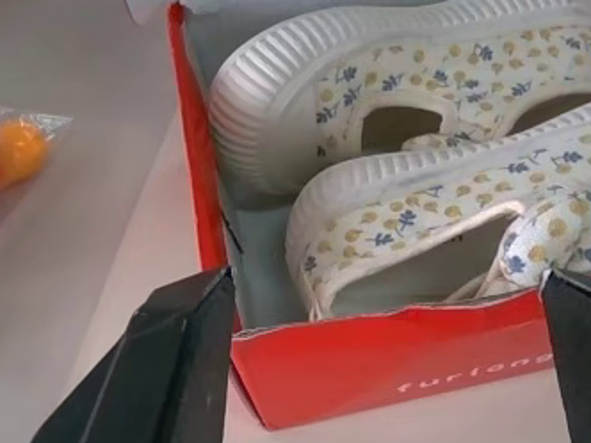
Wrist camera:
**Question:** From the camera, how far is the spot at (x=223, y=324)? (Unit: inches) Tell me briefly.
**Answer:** 3.6 in from the camera.

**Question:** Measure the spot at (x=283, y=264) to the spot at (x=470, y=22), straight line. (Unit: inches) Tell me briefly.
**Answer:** roughly 4.4 in

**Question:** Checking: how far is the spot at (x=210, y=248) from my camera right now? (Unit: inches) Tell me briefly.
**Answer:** About 8.2 in.

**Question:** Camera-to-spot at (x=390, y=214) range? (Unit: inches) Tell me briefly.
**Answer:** 8.0 in, roughly.

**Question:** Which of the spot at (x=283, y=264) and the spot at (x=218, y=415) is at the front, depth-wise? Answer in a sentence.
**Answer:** That's the spot at (x=218, y=415).

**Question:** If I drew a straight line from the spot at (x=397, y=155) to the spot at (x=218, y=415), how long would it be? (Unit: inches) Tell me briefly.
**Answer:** 5.6 in

